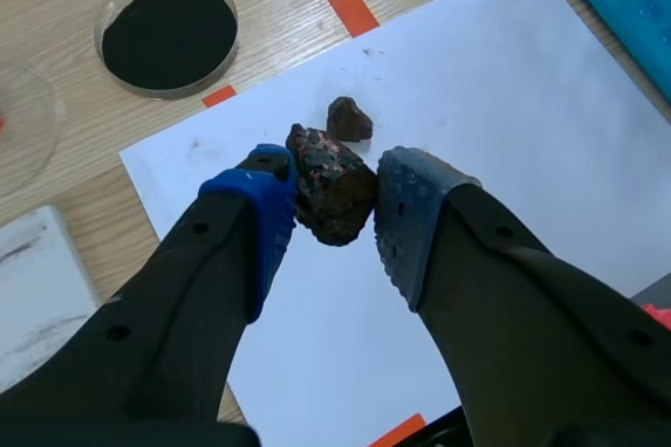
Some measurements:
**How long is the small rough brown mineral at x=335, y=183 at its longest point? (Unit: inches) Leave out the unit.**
1.1

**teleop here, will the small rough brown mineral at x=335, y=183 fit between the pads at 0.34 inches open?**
no

